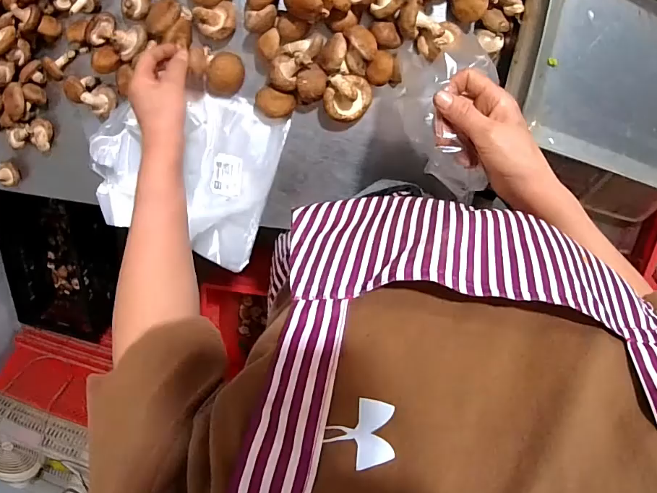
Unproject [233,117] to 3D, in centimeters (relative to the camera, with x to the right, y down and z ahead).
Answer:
(-12.6, -16.7, 55.7)

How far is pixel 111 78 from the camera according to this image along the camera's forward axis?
549 mm

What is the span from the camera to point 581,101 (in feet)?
1.458

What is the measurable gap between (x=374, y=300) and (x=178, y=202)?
269 millimetres

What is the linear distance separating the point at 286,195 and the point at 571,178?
402 millimetres

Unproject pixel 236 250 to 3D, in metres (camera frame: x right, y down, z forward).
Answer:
(-0.128, 0.007, 0.618)

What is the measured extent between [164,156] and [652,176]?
611 millimetres

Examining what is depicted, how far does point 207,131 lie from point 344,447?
0.475 meters

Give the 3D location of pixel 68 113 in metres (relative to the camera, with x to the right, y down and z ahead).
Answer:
(-0.401, -0.191, 0.573)

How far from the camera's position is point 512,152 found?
35.0cm

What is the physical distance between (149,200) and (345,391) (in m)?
0.297

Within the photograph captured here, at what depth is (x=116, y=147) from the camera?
1.842ft

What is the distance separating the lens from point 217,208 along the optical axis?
1.987 ft

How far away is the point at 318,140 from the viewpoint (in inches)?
23.03

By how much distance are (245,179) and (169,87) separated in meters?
0.183

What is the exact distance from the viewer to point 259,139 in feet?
1.837

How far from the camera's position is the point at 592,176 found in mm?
526

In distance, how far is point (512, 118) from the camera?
35.8 centimetres
